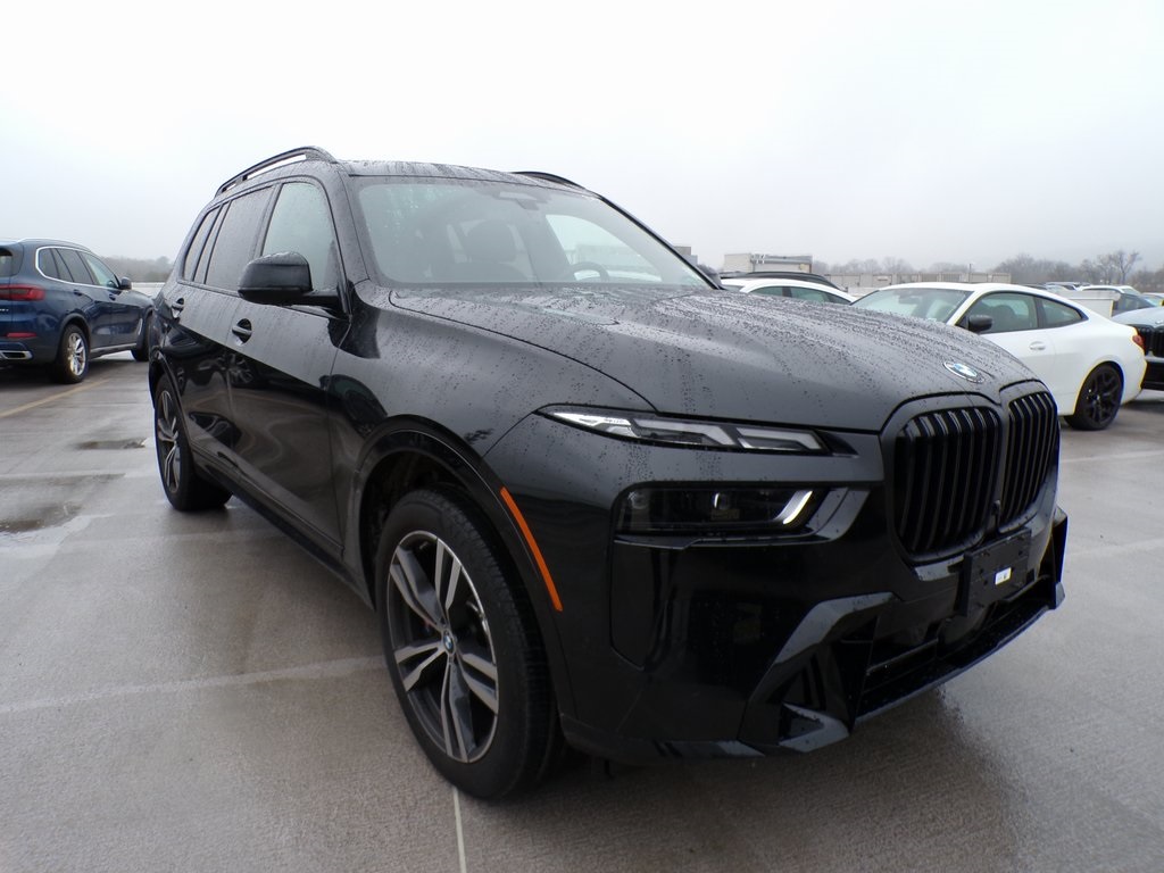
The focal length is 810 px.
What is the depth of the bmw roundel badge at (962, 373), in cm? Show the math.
Edges: (943, 362), (980, 378)
Physical span ≈ 9.5 cm
Span in pixels = √((980 − 943)² + (378 − 362)²) = 40 px
Depth = focal length × physical span / span in pixels = 810 × 9.5 / 40 = 192.4 cm
